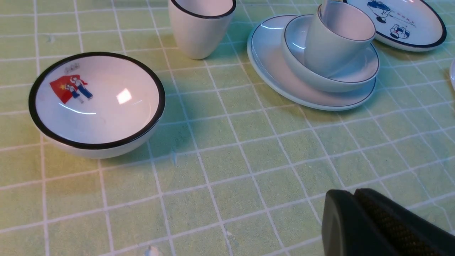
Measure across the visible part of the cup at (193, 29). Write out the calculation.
True size ≈ 6.5 cm
Edges: (172, 29), (226, 29)
Apparent size = 226 − 172 = 54 px
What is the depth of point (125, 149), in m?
0.28
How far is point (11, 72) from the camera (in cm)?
35.6
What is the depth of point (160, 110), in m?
0.30
